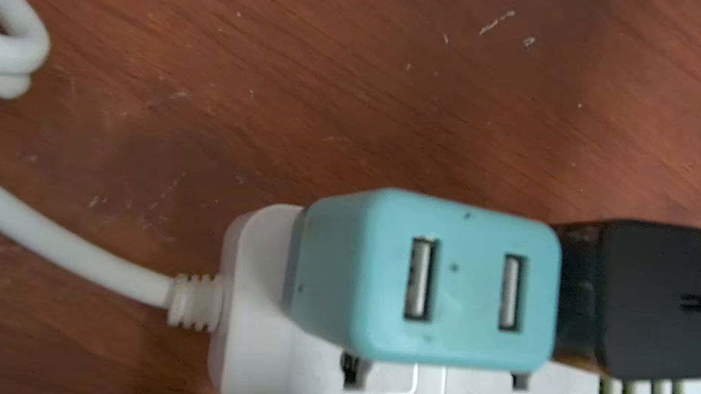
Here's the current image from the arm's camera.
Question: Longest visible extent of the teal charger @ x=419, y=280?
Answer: 51 mm.

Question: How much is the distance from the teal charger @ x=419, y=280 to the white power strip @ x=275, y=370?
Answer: 48 mm.

